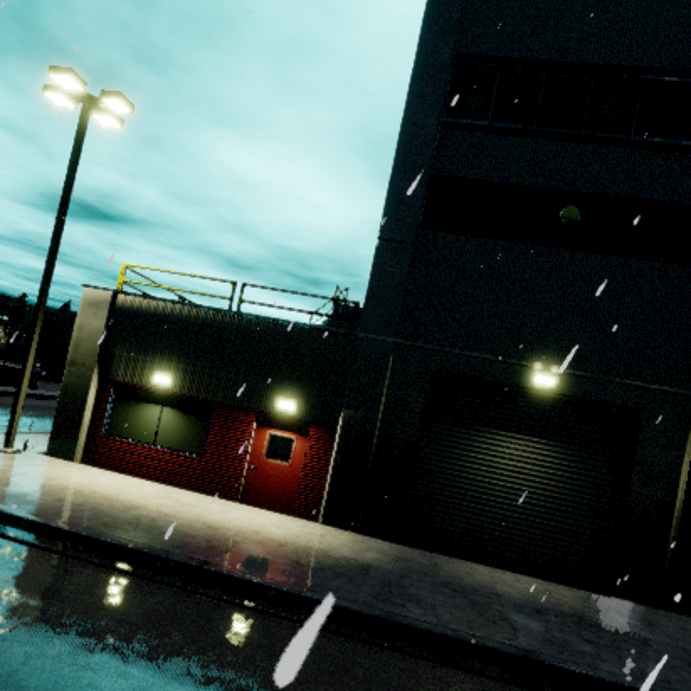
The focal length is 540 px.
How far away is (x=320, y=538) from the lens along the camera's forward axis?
11.7 meters

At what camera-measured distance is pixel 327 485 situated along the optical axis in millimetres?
13378

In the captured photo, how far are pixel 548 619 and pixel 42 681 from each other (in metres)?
8.10

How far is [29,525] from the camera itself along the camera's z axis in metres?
8.73

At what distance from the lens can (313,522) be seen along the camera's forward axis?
13.5 m

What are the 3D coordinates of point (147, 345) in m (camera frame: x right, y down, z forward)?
(-5.55, 0.06, 14.89)

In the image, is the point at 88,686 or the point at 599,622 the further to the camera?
the point at 599,622

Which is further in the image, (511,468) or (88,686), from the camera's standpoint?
(511,468)

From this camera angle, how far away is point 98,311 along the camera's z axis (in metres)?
15.0

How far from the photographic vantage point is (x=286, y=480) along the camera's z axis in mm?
13832

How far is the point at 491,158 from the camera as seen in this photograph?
46.8 feet

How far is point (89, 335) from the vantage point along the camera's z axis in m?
15.0

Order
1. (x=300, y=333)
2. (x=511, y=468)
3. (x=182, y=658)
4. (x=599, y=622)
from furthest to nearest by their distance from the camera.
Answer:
(x=300, y=333) → (x=511, y=468) → (x=599, y=622) → (x=182, y=658)

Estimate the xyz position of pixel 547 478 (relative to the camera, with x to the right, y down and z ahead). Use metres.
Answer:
(4.94, 3.32, 13.14)

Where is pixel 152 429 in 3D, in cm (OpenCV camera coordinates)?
(-537, 238, 1461)

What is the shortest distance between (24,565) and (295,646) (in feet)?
28.8

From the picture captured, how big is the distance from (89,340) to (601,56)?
1528 centimetres

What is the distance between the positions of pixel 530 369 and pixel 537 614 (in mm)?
5804

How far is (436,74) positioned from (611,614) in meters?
13.3

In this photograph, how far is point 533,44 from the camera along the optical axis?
47.8 feet

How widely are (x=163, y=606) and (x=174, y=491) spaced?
21.5ft

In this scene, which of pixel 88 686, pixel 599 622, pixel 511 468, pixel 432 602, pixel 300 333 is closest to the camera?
pixel 88 686

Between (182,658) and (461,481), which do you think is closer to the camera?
(182,658)
